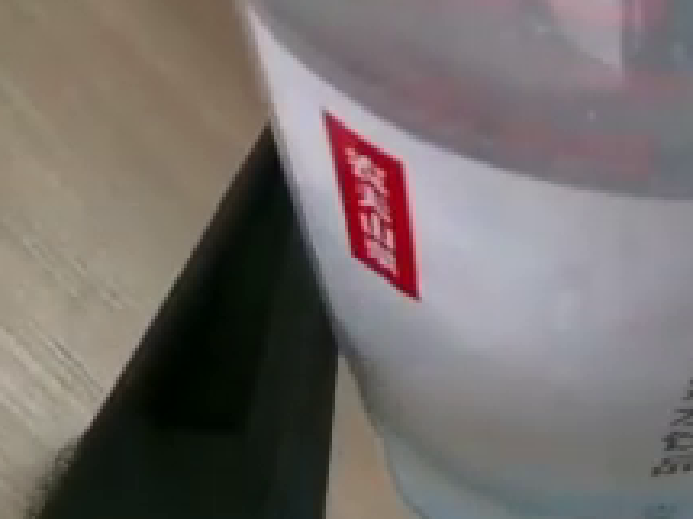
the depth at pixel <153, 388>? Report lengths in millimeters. 89 millimeters.
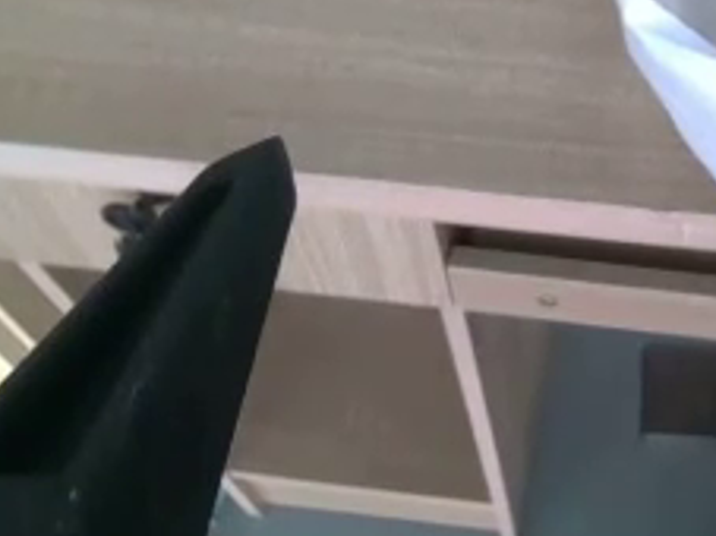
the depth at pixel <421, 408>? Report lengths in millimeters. 1047 millimeters.
